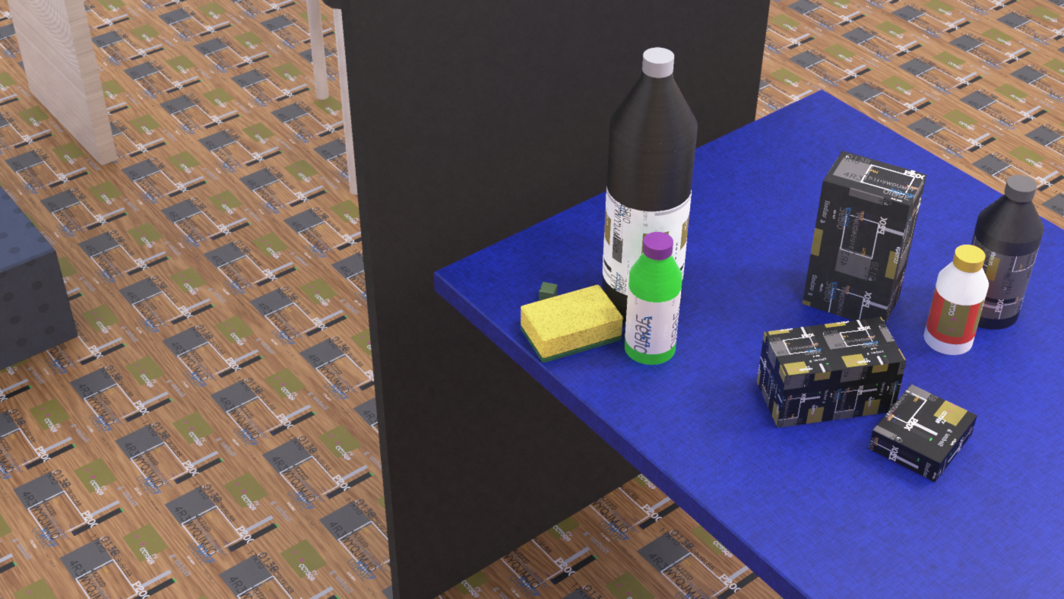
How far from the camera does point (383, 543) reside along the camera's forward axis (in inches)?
90.73

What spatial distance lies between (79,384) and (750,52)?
4.402 ft

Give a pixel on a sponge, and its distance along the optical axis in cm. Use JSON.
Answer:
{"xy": [571, 323], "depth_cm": 152.4}

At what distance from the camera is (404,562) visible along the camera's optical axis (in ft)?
6.96

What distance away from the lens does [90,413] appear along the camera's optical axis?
2522mm

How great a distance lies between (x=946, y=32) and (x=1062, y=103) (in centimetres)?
37.4

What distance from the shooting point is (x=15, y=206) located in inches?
103.53

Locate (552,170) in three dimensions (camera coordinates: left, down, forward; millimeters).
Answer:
(-26, -166, 1868)

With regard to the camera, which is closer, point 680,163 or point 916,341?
point 680,163

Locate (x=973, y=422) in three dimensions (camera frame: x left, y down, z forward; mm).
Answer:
(-436, 121, 1430)

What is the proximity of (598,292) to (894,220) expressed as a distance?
0.32 m

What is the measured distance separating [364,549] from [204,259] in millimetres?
823

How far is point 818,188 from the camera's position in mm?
1769

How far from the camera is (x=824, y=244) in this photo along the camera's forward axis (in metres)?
1.54

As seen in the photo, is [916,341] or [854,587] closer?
[854,587]

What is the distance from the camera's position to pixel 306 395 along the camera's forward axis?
256.0 centimetres

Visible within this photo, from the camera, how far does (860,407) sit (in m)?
1.46
